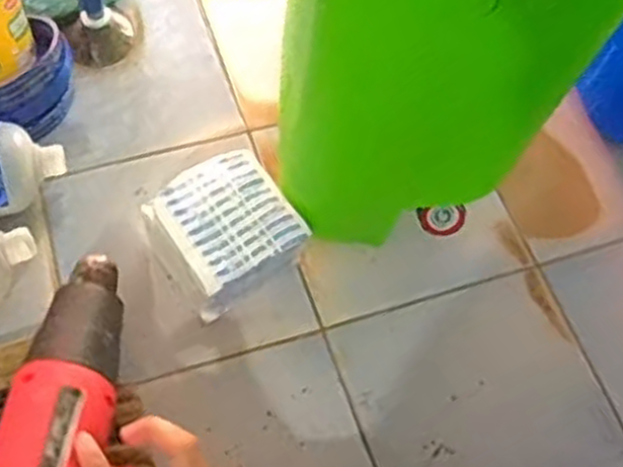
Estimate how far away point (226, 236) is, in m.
0.613
